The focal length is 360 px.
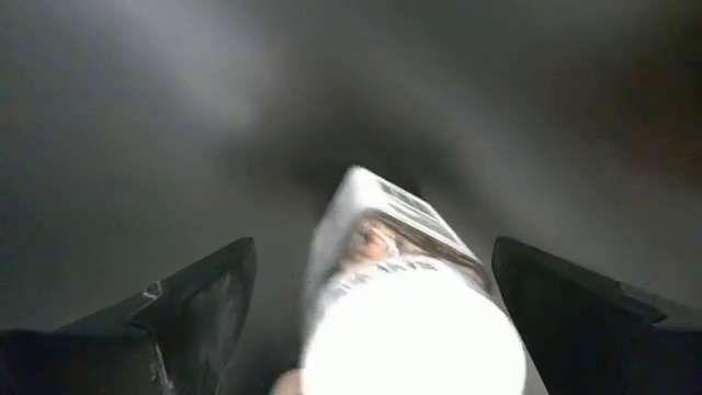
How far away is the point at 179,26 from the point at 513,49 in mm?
146

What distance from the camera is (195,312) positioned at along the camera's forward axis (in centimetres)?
7.0

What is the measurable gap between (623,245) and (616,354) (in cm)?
14.3

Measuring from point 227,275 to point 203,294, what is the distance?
0.011 m

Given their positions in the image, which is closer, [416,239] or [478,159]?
[416,239]

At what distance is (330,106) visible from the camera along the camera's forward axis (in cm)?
16.1

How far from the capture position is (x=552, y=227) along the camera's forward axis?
0.574ft

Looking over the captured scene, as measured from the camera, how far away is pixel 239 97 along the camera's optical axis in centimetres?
15.9

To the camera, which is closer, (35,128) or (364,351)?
(364,351)

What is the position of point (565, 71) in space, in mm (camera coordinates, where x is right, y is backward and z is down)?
(96, -157, -55)

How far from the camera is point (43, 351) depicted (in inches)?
1.52

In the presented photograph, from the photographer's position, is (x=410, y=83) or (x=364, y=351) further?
(x=410, y=83)

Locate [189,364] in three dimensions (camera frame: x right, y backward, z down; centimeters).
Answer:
(-3.1, -6.8, 3.3)

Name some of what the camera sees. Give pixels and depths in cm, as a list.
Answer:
- white-lidded jar (406, 296): 6.8 cm

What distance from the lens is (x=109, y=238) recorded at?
0.175 metres

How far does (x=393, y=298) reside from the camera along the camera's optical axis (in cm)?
6.8

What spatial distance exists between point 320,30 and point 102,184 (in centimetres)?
12.6

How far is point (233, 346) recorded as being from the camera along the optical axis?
0.089 metres
